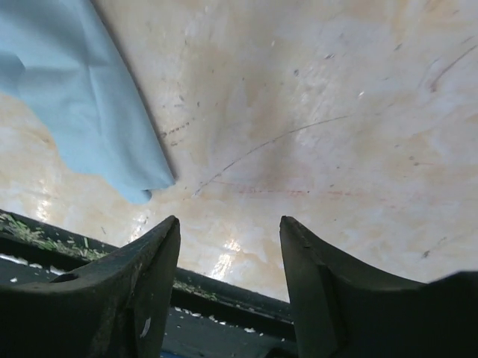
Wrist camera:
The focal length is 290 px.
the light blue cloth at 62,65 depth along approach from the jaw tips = 5.1 centimeters
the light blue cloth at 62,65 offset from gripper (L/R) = left by 8.0 centimeters
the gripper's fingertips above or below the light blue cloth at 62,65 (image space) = below
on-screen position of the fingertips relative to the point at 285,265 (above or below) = above
